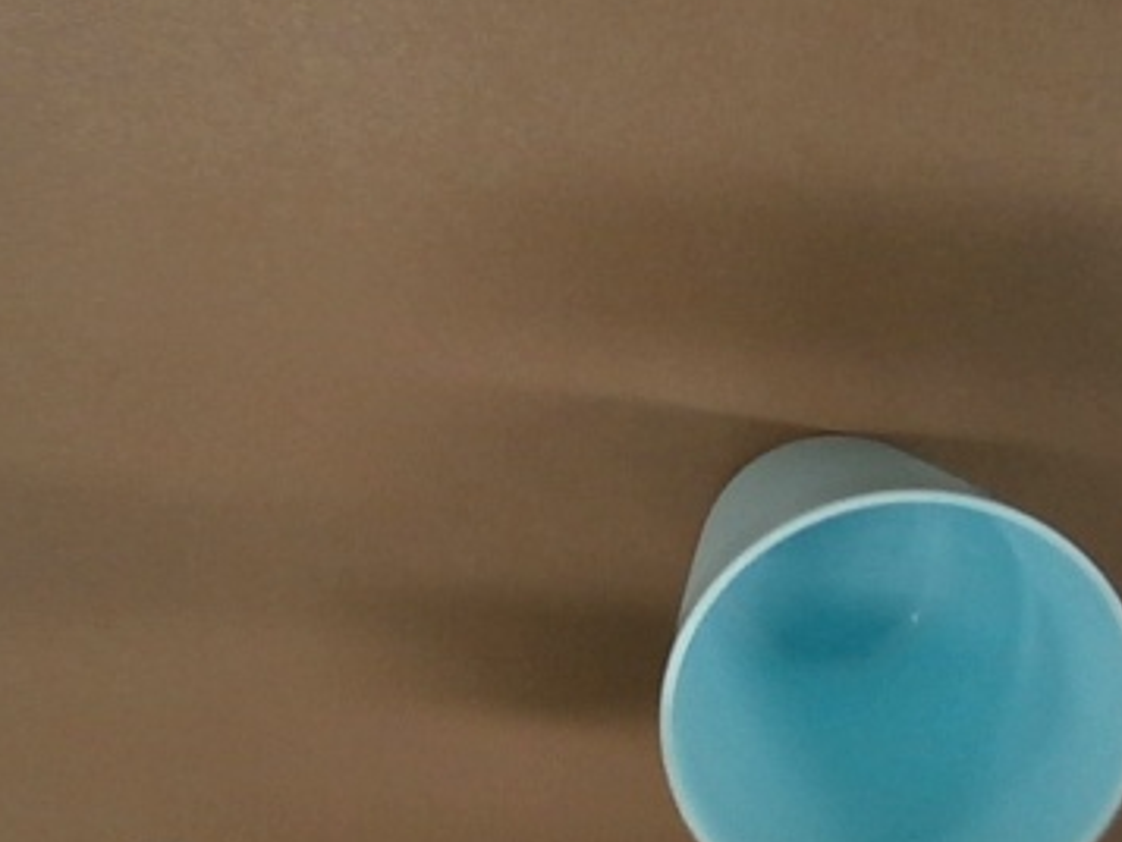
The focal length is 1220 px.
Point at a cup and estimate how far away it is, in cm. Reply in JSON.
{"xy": [903, 680], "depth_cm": 26.4}
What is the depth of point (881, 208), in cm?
25.2
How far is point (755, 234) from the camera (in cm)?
25.3
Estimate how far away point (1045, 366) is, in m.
0.260
